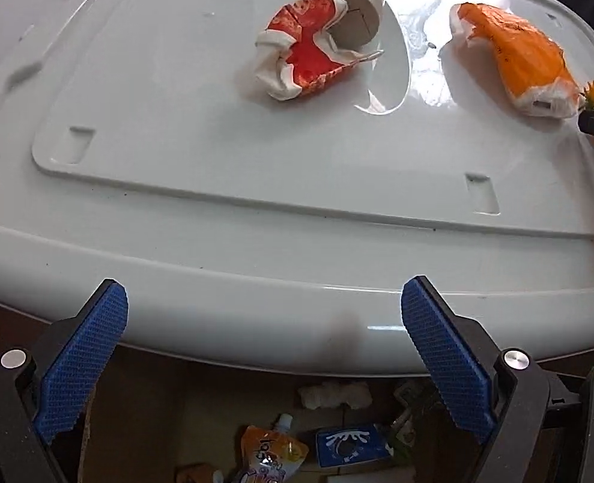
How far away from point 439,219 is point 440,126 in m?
0.068

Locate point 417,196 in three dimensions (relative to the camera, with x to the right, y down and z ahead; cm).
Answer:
(6.2, -2.1, 18.1)

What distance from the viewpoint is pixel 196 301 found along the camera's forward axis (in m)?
0.141

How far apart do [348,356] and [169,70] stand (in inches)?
7.37

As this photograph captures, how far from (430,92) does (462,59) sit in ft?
0.219

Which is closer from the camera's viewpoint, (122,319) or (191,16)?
(122,319)

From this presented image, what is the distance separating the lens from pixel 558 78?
0.667ft

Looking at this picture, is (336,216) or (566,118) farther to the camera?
(566,118)

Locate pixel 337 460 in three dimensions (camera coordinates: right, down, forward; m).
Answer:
(0.054, 0.270, 0.393)

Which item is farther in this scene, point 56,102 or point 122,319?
point 56,102

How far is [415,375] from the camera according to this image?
6.12 inches

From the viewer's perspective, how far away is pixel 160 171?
0.166 m

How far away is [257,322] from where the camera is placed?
14.1 cm

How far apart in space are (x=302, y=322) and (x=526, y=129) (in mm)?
212

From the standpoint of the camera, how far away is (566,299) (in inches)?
6.30

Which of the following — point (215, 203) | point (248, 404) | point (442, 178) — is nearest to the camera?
point (215, 203)

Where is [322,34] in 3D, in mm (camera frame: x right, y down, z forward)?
(20, -138, 220)

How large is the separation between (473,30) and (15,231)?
347 mm

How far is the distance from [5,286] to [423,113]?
249 millimetres

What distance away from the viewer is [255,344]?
0.142 metres

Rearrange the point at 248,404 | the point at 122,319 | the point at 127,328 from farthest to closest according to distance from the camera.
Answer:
the point at 248,404
the point at 127,328
the point at 122,319

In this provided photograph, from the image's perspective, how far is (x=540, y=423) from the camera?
5.6cm

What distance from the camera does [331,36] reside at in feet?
0.745
